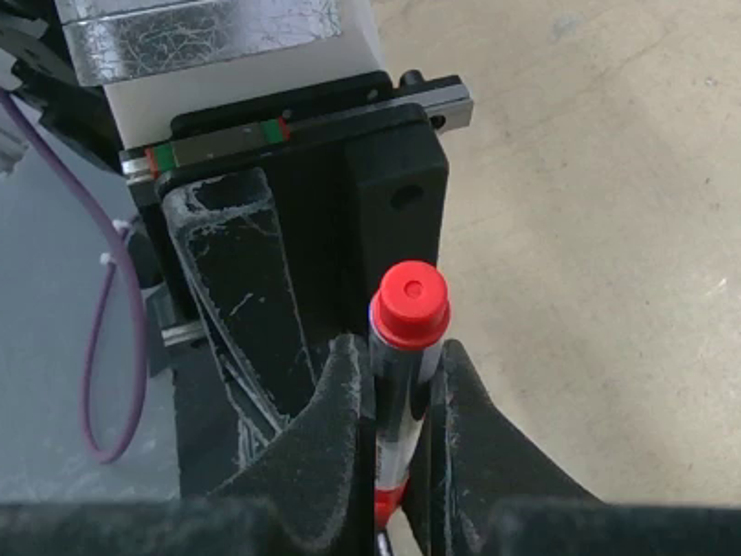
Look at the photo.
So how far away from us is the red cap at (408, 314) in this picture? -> 107 mm.
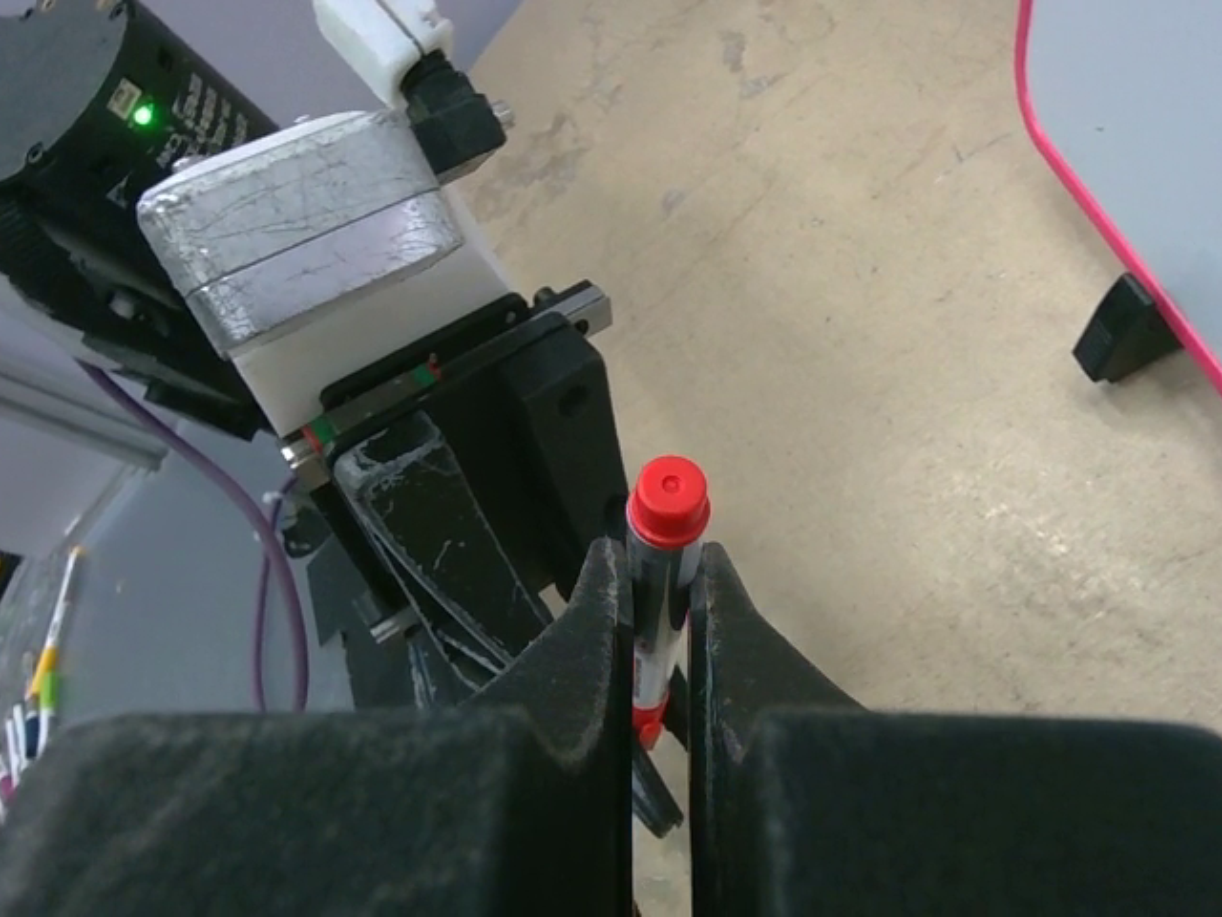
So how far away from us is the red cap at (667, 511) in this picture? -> 107 mm.
